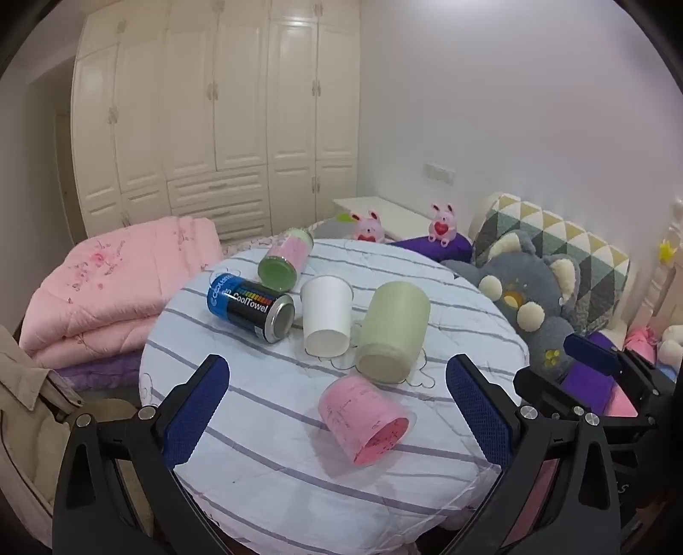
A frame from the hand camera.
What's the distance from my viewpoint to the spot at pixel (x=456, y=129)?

Approx. 1.142 m.

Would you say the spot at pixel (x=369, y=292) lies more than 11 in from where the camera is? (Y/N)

Y.

